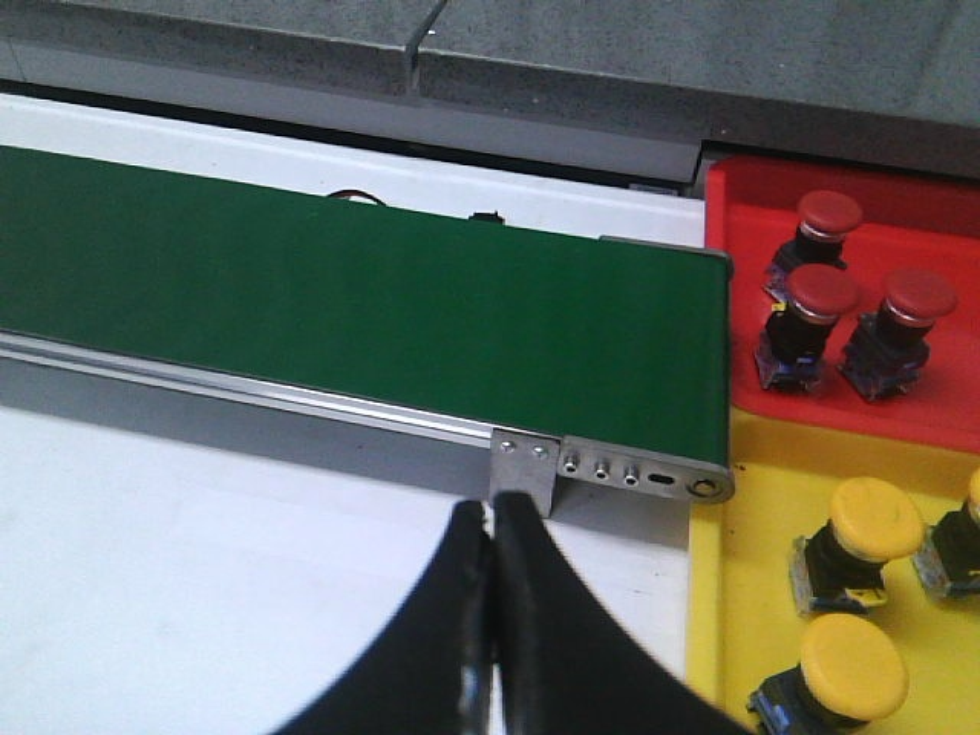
In gripper coordinates, the offset from the fingertips to the yellow tray at (x=735, y=611) is 4.6 in right, 6.9 in down and 8.0 in forward.
The approach-axis offset between the TCP and the green conveyor belt at (x=352, y=300) is 11.7 in.
Compared with the fingertips, the green conveyor belt at (x=352, y=300) sits off to the side by 3.0 in left.
